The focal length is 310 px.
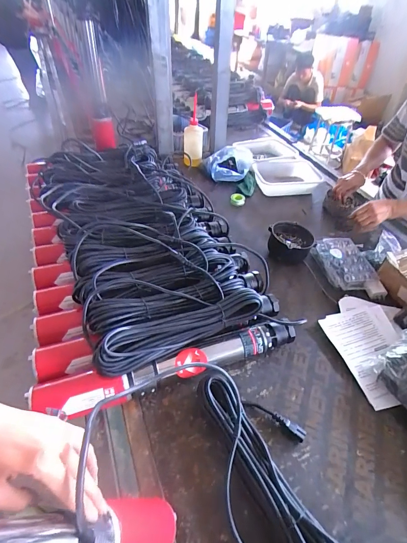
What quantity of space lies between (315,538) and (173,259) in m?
0.54

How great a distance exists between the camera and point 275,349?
693 millimetres

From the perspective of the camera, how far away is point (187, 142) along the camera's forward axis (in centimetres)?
122.6

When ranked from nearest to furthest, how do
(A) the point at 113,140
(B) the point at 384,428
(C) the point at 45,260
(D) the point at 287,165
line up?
1. (B) the point at 384,428
2. (C) the point at 45,260
3. (D) the point at 287,165
4. (A) the point at 113,140

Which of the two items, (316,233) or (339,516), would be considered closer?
(339,516)

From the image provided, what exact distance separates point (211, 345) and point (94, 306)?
251 millimetres

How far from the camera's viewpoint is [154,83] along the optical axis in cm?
123.8

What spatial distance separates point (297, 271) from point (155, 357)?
534mm

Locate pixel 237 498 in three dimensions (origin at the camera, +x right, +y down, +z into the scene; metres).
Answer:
(0.056, 0.369, 0.497)

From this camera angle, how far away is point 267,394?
628 mm

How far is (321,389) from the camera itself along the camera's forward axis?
0.64 meters

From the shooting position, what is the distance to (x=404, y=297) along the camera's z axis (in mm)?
771

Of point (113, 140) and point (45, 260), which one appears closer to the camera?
point (45, 260)

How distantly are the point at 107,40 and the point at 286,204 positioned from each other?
1301mm

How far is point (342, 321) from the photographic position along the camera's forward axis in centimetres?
75.1

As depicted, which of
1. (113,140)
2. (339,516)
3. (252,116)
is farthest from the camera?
(252,116)

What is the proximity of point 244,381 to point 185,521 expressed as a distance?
25.8cm

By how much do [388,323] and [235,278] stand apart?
393 millimetres

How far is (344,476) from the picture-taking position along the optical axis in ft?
1.75

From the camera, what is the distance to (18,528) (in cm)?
25.8

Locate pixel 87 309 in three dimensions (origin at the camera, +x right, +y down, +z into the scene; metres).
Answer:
(-0.233, 0.075, 0.613)

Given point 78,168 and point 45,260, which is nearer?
point 45,260

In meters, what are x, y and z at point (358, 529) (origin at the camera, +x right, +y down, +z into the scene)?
(0.243, 0.404, 0.478)
